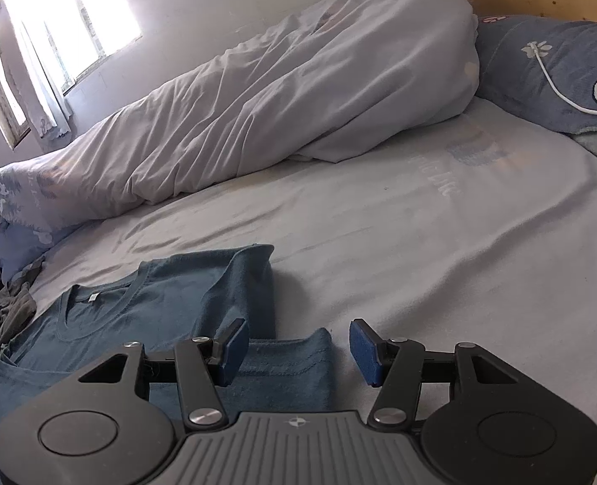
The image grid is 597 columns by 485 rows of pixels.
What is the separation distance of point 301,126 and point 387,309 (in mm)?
311

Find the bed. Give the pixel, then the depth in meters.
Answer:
(423, 261), 0.207 meters

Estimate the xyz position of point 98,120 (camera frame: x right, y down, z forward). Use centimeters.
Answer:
(-85.5, -53.0, 107.6)

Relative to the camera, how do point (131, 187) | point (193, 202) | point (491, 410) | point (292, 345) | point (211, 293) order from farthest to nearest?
1. point (131, 187)
2. point (193, 202)
3. point (211, 293)
4. point (292, 345)
5. point (491, 410)

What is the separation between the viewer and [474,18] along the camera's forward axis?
0.424m

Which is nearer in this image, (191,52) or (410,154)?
(410,154)

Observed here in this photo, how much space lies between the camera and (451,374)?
0.081 metres

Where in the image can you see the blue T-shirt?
(162, 303)

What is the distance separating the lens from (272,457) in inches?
1.77

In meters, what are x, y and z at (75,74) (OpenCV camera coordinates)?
(-1.016, -0.782, 1.014)

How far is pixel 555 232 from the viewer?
17.2 cm

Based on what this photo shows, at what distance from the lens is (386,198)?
11.67 inches

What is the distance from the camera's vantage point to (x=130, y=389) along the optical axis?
0.061 m

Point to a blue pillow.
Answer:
[569,76]

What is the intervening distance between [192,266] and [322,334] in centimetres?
18.0

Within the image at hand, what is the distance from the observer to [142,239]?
458 millimetres

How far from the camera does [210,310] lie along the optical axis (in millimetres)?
214

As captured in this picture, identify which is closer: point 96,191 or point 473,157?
point 473,157

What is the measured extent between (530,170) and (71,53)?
166.1cm

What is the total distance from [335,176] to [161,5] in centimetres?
112.5
